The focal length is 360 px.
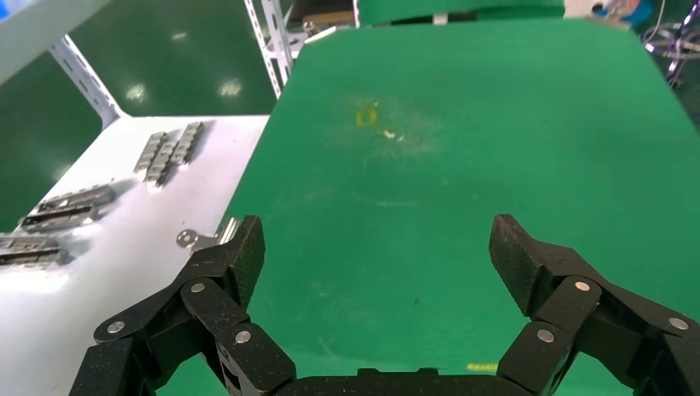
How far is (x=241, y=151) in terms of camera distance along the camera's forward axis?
71.1cm

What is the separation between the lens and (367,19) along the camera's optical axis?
1.35 metres

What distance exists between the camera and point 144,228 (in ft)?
1.92

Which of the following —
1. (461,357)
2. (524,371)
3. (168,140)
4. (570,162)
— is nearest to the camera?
(524,371)

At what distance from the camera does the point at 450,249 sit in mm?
402

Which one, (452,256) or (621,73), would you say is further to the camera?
(621,73)

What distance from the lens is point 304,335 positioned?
35.9 centimetres

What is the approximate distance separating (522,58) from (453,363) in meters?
0.53

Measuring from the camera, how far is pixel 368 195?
0.47 metres

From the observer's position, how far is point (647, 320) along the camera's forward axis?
0.307ft

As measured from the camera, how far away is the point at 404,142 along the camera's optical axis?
0.52 m

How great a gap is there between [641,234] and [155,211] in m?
0.69

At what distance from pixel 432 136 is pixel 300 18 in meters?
1.62

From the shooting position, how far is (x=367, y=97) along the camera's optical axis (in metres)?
0.59

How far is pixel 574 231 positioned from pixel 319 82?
0.46m

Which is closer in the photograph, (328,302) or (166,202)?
(328,302)

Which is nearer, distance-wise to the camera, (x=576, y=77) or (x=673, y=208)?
(x=673, y=208)

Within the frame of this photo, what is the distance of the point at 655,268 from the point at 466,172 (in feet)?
0.72

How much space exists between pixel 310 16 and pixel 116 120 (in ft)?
4.35

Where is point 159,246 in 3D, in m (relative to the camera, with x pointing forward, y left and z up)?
(0.557, 0.298, -0.068)

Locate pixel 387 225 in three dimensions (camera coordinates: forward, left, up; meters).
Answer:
(0.432, -0.044, -0.028)

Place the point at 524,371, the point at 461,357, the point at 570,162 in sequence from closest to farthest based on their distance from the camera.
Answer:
the point at 524,371 < the point at 461,357 < the point at 570,162

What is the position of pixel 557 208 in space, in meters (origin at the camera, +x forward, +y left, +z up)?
(0.421, -0.244, -0.007)
